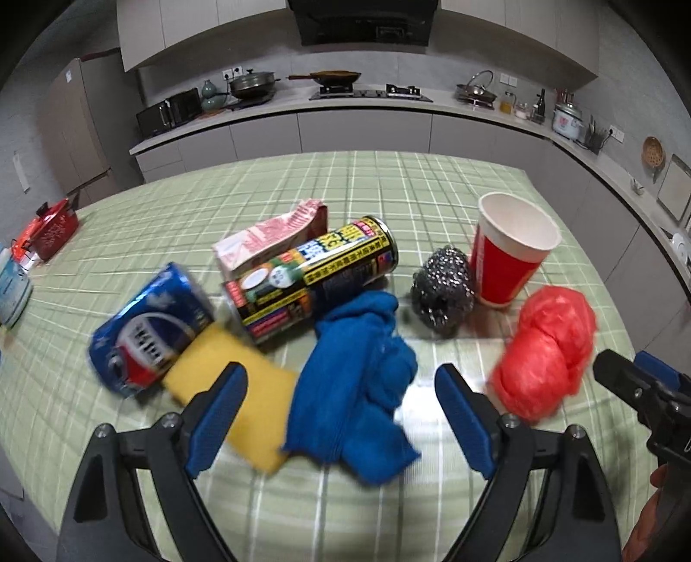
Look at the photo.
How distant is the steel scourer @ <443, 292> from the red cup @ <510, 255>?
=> about 6 centimeters
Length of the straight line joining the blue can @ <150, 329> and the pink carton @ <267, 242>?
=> about 11 centimeters
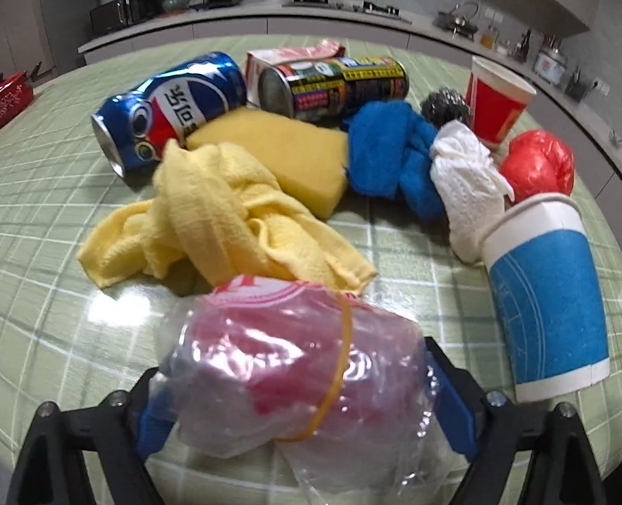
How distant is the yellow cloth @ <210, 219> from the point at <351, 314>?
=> about 6 centimeters
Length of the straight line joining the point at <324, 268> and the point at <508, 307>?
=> about 9 centimeters
